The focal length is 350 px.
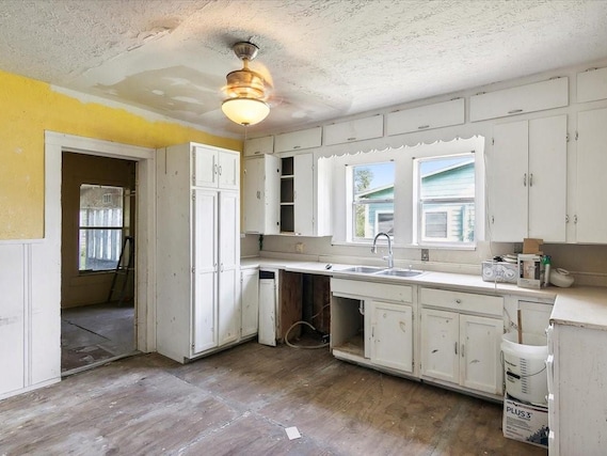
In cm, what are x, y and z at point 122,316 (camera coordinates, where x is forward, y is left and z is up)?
(512, 262, -128)

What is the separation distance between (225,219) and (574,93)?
10.4ft

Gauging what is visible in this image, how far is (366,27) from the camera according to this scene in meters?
2.09

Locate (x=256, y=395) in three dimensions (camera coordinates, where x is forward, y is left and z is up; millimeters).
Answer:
(2736, 365, -1315)

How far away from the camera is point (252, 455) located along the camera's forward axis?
203 cm

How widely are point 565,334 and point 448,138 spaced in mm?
1989

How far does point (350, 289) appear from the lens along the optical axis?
3.27m

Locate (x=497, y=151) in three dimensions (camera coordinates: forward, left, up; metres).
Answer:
(2.82, -1.61, 0.64)

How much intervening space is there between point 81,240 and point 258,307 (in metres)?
3.65

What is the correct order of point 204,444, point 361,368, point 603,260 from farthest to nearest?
point 361,368
point 603,260
point 204,444

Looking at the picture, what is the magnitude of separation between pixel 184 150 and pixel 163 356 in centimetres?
208

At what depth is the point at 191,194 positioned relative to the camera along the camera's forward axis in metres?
3.34

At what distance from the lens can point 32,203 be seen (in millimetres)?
2885

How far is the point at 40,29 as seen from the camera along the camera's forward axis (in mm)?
2159

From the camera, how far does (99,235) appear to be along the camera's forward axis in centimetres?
601

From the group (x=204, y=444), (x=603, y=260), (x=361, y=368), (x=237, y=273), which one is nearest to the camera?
(x=204, y=444)

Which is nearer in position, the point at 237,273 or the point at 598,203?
the point at 598,203

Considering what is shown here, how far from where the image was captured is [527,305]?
2.38 meters

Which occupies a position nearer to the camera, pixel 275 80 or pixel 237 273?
pixel 275 80

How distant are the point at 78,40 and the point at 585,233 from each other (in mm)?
3721

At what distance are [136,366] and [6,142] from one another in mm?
2155

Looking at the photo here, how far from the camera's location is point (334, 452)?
6.72ft

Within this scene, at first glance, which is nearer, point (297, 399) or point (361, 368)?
point (297, 399)
